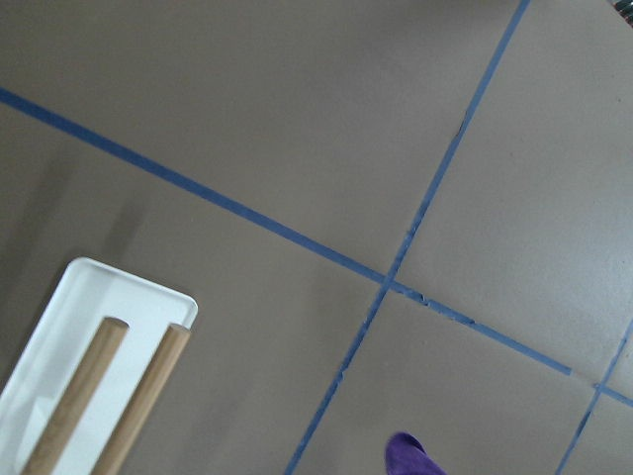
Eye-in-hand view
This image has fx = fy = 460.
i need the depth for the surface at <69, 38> Approximately 33.7 cm.
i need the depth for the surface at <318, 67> Approximately 41.2 cm.
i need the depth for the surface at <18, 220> Approximately 34.4 cm.
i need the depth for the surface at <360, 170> Approximately 44.5 cm.
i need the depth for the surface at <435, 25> Approximately 44.8 cm.
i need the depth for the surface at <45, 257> Approximately 35.6 cm.
